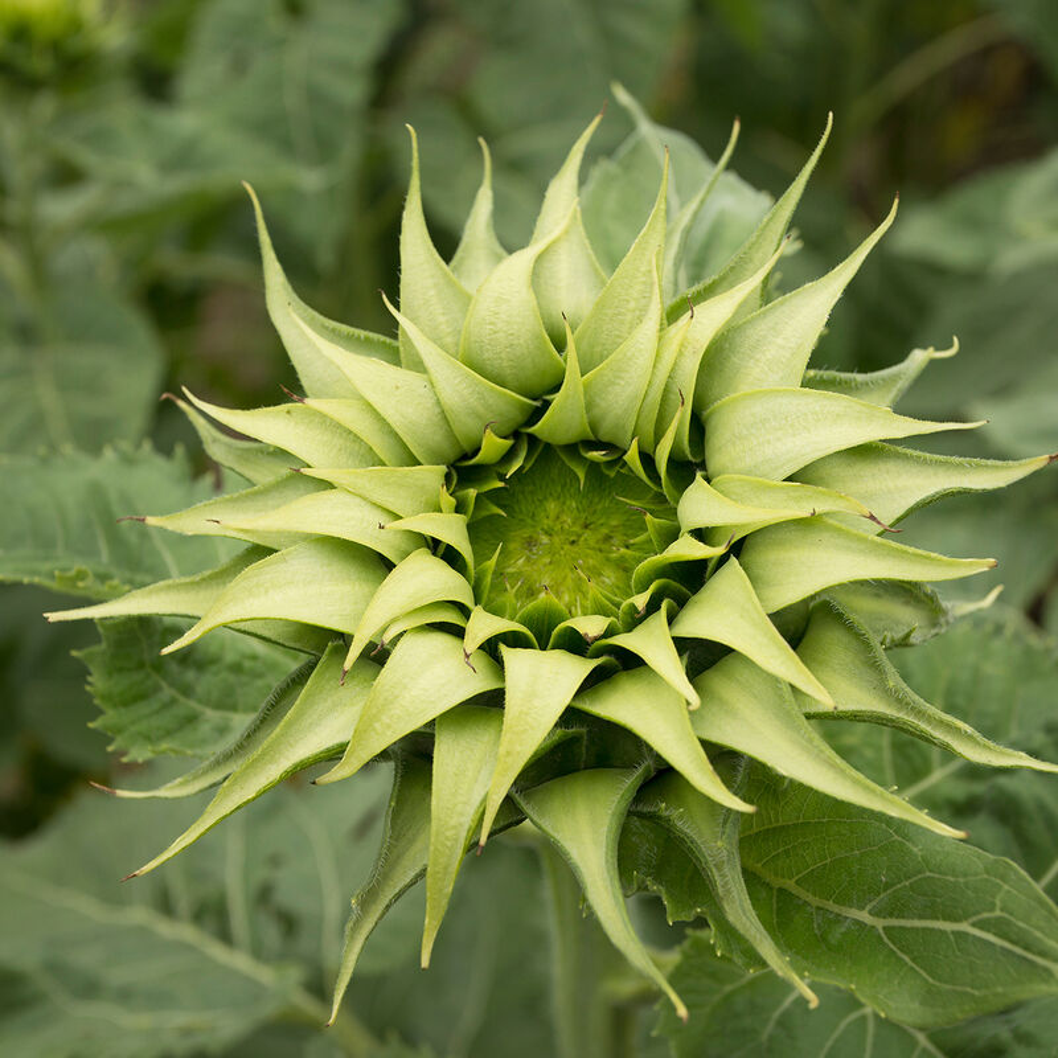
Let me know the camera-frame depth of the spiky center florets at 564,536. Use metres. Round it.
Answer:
0.30 m
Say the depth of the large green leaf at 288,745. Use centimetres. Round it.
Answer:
26 cm
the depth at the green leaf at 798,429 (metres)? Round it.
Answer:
0.27 m
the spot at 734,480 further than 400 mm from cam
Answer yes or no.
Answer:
No
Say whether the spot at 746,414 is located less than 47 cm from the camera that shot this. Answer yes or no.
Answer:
Yes
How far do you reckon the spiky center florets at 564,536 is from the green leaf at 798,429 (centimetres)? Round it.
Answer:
4 cm
